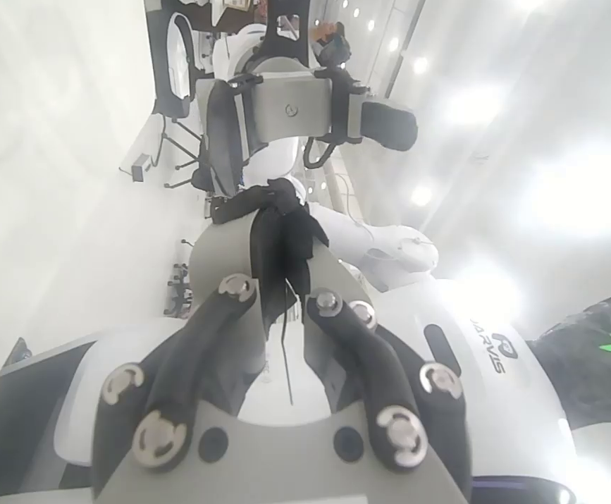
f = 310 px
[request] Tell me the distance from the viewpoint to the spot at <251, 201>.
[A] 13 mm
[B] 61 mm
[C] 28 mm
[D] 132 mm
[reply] D
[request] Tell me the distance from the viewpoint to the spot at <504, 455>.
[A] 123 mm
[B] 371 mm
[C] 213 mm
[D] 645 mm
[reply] B
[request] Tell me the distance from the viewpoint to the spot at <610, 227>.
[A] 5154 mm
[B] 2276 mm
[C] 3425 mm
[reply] C
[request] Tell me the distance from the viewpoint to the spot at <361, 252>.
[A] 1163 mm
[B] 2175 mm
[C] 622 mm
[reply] C
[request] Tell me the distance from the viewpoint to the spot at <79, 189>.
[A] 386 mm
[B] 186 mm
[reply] A
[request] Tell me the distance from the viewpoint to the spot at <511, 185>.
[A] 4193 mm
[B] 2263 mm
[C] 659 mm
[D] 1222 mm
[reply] A
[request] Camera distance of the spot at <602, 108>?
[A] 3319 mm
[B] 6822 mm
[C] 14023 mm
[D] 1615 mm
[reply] A
